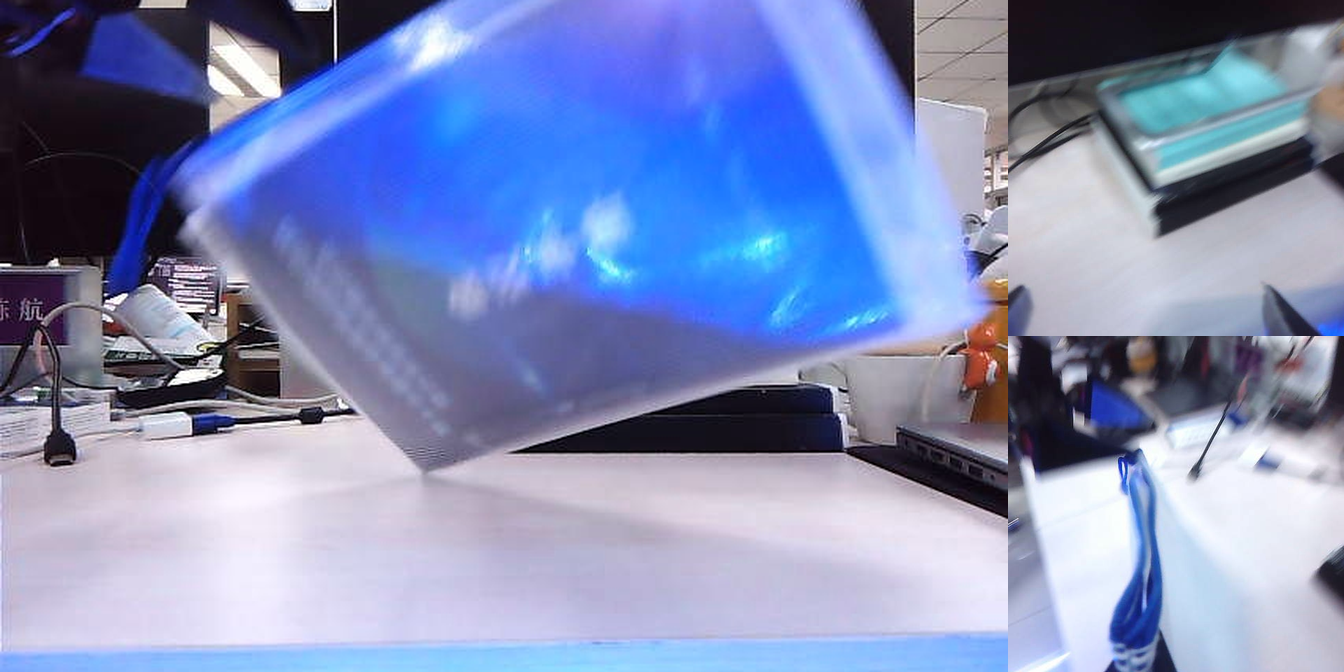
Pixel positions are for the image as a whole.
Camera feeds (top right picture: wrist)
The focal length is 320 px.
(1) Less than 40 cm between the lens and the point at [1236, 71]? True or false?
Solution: False
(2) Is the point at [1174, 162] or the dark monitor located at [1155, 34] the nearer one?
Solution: The dark monitor located at [1155, 34]
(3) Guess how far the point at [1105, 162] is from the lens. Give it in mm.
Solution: Roughly 488 mm
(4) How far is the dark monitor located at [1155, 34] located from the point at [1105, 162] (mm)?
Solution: Roughly 220 mm
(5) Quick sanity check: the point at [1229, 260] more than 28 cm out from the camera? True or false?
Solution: True
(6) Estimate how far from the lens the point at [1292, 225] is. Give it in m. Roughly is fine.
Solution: Roughly 0.43 m
